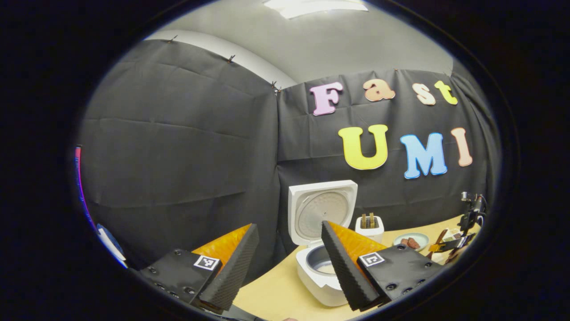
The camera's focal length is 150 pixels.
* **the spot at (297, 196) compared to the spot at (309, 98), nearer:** the spot at (297, 196)
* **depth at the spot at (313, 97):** 111 centimeters
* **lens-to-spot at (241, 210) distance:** 84 centimeters
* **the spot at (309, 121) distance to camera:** 111 centimeters
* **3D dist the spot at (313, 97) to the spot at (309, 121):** 28 centimeters
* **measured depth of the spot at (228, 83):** 83 centimeters
